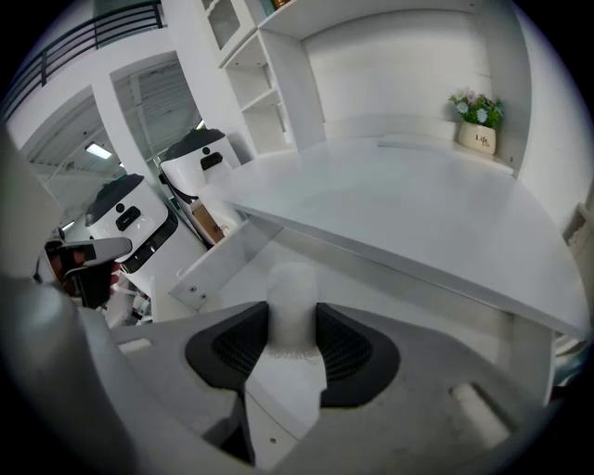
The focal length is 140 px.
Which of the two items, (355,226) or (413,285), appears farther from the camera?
(413,285)

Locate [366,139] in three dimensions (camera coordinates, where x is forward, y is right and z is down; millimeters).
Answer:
(434, 262, -361)

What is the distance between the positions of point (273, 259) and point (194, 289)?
0.564 ft

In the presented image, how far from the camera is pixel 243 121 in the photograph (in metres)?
0.527

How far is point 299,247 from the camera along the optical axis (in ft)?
0.975

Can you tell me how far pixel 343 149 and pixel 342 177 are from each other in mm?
225

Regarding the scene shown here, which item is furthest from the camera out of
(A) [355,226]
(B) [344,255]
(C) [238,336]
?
(B) [344,255]

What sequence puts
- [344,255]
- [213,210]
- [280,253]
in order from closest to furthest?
[344,255], [280,253], [213,210]

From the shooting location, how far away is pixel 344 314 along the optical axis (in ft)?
0.247

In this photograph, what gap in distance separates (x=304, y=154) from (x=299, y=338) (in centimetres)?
47.1

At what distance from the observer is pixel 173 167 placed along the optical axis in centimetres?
66.1

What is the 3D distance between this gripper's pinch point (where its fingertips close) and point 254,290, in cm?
16.5

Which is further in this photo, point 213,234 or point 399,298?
point 213,234

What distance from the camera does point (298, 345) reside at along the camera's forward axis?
8.9cm

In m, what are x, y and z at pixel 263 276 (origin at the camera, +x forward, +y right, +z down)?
(0.267, -0.065, 0.082)

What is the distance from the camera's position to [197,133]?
66.8cm

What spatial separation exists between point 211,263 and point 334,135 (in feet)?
2.271

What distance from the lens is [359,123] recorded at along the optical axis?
0.457 m

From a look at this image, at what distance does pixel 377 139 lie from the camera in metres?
0.406

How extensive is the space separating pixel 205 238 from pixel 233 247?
106.2 cm

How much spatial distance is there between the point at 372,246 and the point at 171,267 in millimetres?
1090

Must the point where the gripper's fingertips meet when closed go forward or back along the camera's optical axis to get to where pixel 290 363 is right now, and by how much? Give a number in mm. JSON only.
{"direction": "forward", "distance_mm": 40}

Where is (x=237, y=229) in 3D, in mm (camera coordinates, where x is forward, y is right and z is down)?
(271, -120, -12)

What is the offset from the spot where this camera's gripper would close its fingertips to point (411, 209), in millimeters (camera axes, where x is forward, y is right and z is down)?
(12, 125, -80)

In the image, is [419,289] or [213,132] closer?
[419,289]

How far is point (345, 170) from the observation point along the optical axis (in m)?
0.230

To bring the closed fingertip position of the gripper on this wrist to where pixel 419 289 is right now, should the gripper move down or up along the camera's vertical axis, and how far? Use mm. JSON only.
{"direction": "down", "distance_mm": 28}
